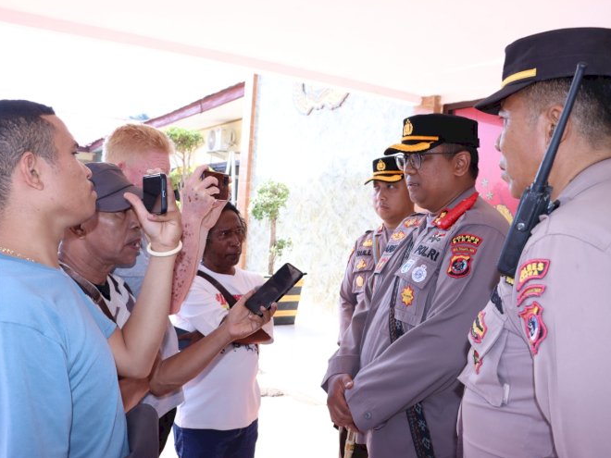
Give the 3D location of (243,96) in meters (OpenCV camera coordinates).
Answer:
(-1.36, -2.88, 11.50)

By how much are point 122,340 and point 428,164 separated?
1513 millimetres

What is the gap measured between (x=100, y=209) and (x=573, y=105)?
1.30 metres

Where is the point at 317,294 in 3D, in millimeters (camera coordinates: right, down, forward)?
(215, 1136, 9162)

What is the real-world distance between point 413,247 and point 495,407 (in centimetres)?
109

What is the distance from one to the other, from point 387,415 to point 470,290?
0.56 m

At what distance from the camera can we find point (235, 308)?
6.43 feet

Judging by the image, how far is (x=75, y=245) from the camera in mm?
1623

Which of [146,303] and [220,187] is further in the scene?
[220,187]

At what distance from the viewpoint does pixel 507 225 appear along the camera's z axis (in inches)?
80.6

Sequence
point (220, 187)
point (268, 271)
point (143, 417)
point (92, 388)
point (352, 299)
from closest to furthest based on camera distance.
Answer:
point (92, 388), point (143, 417), point (220, 187), point (352, 299), point (268, 271)

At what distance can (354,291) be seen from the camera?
138 inches

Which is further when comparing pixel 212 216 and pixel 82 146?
pixel 82 146

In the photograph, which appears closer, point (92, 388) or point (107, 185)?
point (92, 388)

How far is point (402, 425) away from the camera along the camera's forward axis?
2.02 m

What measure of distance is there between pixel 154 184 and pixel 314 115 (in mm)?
8201

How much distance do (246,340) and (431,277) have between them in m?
0.87

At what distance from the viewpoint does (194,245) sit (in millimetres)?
2139

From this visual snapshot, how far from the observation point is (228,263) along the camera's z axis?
2648 millimetres

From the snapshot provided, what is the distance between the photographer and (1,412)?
0.92 metres

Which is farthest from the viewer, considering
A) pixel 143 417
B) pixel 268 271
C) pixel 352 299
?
pixel 268 271

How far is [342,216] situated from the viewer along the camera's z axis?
8.75 metres

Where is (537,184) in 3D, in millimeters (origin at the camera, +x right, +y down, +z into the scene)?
(494, -95, 1134)
